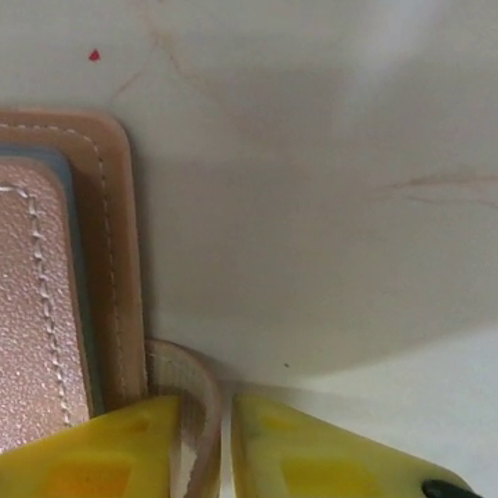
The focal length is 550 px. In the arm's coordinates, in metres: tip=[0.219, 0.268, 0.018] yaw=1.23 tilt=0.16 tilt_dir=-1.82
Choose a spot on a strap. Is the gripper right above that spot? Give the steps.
Strap: pixel (179, 372)
Where the gripper would land: (207, 422)
Error right in the image ≈ -0.005 m
Error up in the image ≈ 0.009 m
Image right, in the arm's axes = (cos(yaw), sin(yaw)) = (cos(1.23), sin(1.23)) = (0.334, 0.942)
Image up, in the arm's axes = (-sin(yaw), cos(yaw)) = (-0.942, 0.334)
Move = error right * image right + error up * image up = -0.005 * (0.334, 0.942) + 0.009 * (-0.942, 0.334) = (-0.010, -0.002) m
New position = tip + move = (0.219, 0.268) + (-0.010, -0.002) = (0.209, 0.266) m
Length of the move = sqrt((-0.010)^2 + (-0.002)^2) = 0.010 m
Lined up (within 0.02 m)? 0.010 < 0.02, so yes
